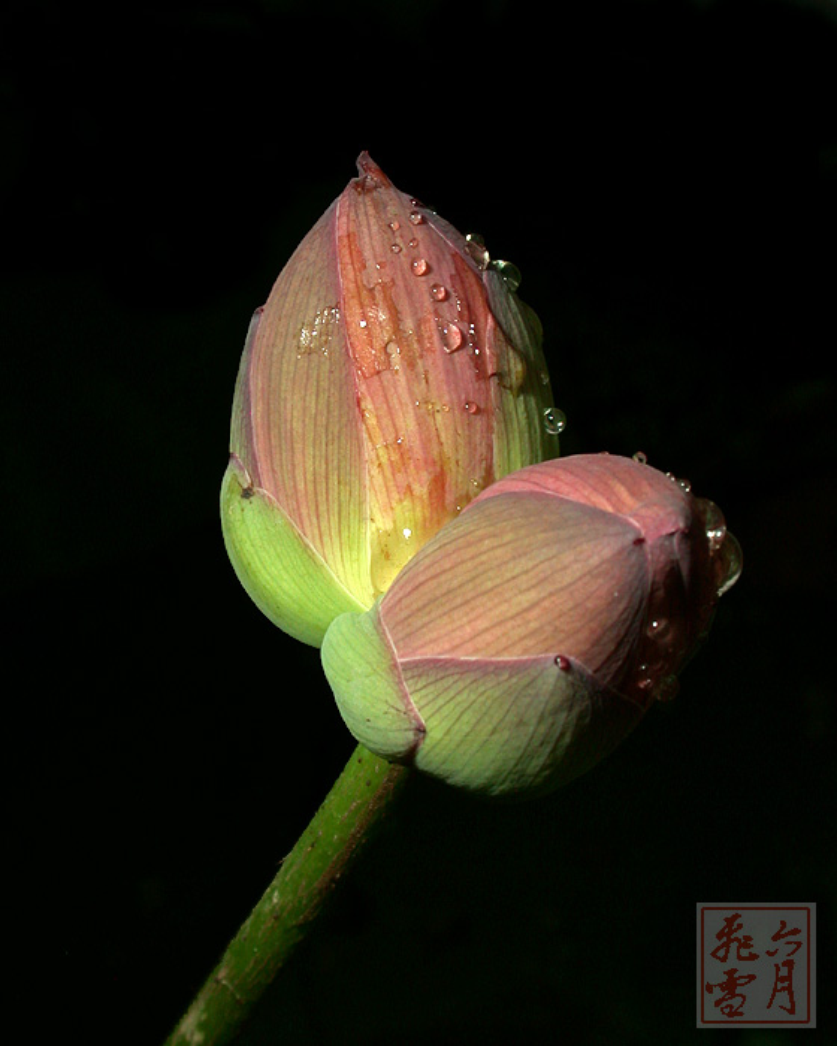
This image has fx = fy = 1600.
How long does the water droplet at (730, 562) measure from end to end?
12 mm
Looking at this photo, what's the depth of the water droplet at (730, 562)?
312 mm
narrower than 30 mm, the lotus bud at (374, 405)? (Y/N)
N
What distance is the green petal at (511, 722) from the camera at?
292 mm
